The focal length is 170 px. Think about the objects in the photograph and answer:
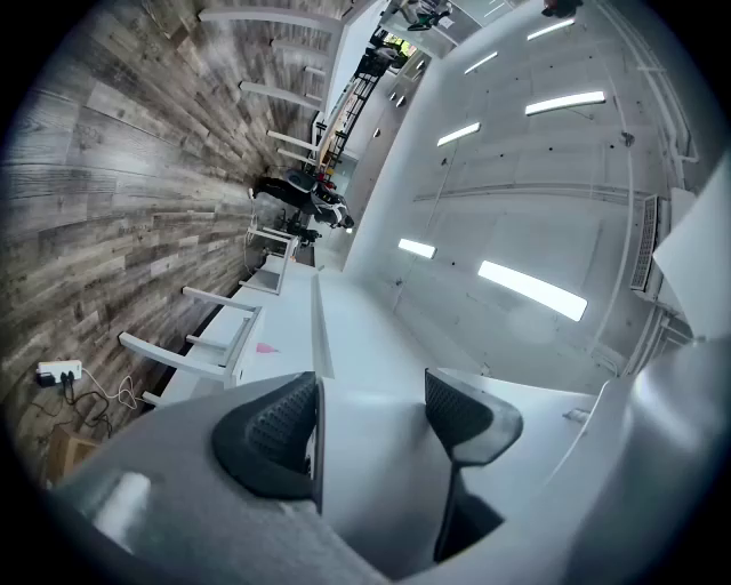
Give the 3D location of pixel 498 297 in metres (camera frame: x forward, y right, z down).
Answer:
(1.933, 1.709, 0.117)

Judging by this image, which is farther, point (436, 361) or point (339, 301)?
point (339, 301)

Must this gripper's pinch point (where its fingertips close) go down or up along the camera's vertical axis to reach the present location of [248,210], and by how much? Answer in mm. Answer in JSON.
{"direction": "up", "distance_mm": 1094}

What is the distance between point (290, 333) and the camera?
1904 mm

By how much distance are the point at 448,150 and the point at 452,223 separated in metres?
2.434

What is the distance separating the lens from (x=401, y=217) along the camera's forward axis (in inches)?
177.90

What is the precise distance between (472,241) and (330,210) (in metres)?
2.282

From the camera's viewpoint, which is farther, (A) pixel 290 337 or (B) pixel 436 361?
(B) pixel 436 361

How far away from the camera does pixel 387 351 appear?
219.1 cm

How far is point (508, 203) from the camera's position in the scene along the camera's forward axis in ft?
6.615

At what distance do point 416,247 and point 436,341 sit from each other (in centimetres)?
162.0

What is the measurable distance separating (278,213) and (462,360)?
4686mm

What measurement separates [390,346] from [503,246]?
7.093ft

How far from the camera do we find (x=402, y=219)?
14.942ft

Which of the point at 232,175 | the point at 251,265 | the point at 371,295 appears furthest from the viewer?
the point at 371,295

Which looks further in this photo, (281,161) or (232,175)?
(281,161)

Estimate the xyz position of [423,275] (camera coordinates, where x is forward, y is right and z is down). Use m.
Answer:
(3.383, 1.126, -0.260)

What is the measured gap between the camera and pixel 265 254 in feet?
12.198

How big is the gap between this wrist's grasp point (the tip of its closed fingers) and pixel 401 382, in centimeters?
188.8

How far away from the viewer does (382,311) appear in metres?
3.514

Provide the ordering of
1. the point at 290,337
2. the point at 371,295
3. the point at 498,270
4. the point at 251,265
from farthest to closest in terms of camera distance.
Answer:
the point at 371,295 → the point at 251,265 → the point at 290,337 → the point at 498,270

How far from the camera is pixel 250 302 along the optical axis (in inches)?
83.85

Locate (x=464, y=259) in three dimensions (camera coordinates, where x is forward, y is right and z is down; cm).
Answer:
(261.6, 160.1, -47.8)

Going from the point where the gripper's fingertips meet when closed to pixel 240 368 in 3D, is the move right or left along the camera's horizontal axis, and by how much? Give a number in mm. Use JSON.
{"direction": "left", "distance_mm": 613}

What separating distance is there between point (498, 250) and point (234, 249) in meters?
3.605

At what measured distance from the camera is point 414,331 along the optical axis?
2.954 m

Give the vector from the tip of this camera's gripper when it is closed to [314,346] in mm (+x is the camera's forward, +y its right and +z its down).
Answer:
(1729, -601, 601)
